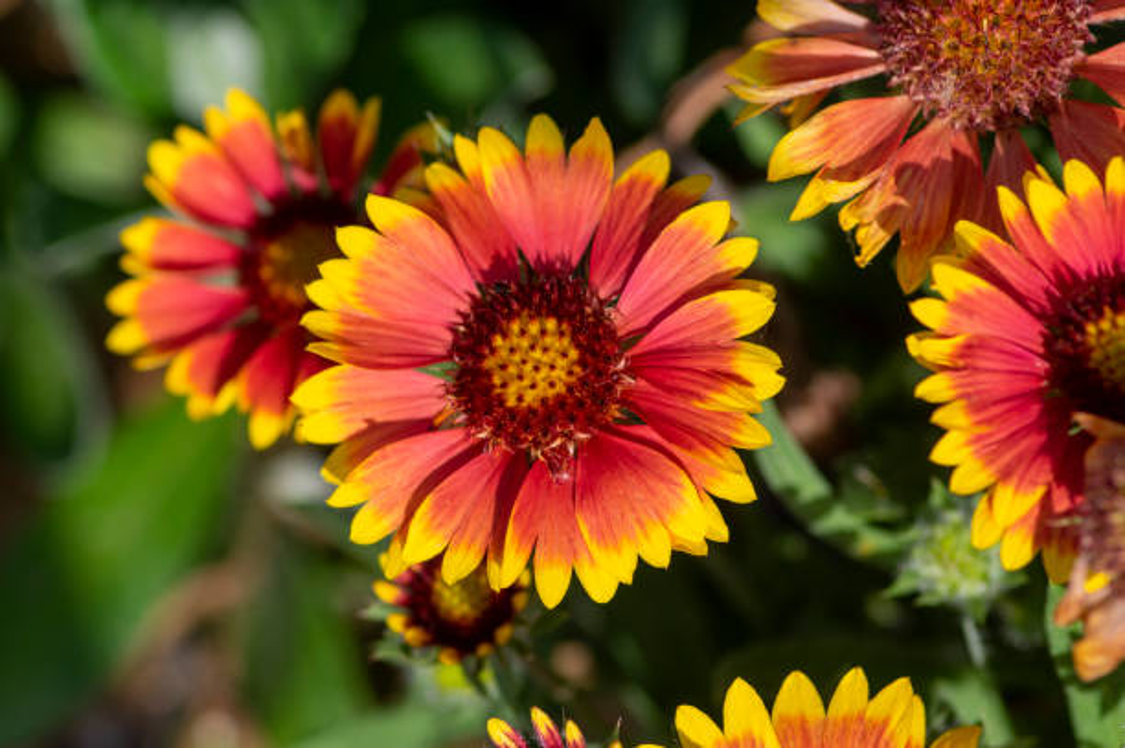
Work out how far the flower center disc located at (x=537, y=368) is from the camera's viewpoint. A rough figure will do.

9 in.

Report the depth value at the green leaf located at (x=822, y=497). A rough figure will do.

10 in.

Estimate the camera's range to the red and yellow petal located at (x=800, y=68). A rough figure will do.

9 in.

